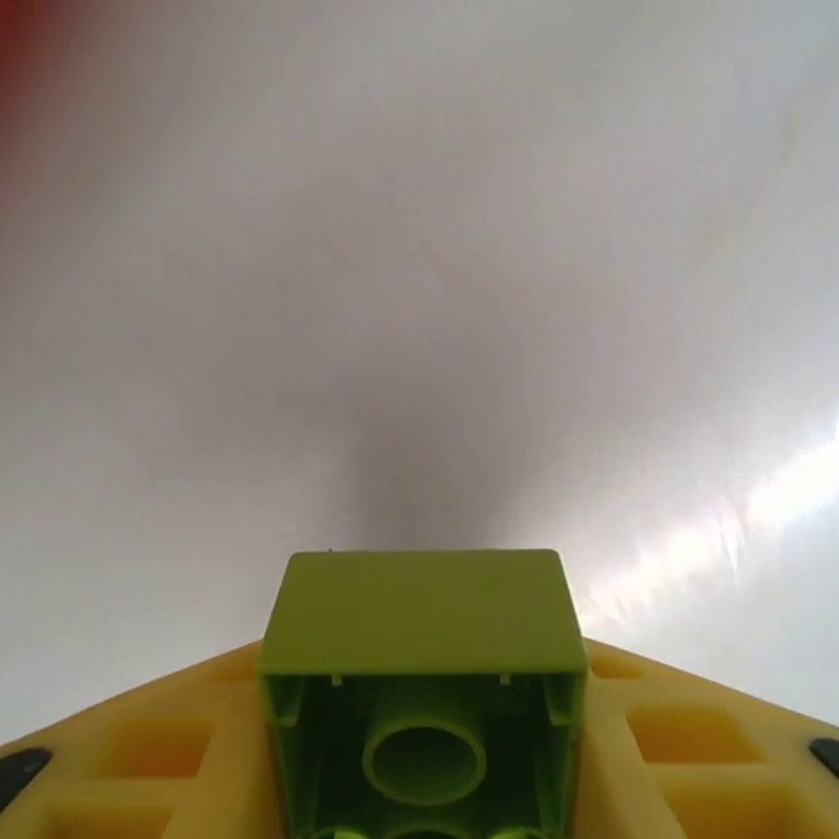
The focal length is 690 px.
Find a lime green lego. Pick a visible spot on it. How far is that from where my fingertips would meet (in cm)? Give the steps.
Where the fingertips would meet: at (428, 674), depth ≈ 9.4 cm
Lime green lego: at (425, 612), depth ≈ 7.2 cm
Ahead = object depth − fingertip depth = 7.2 − 9.4 = -2.2 cm
Right of the fingertips ≈ -0.1 cm
Down from the fingertips ≈ -1.5 cm
Total distance = √(ahead² + right² + down²) = √((-2.2)² + (-0.1)² + (-1.5)²) = 2.7 cm
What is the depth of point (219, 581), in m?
0.146
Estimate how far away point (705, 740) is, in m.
0.070
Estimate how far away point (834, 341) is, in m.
0.122
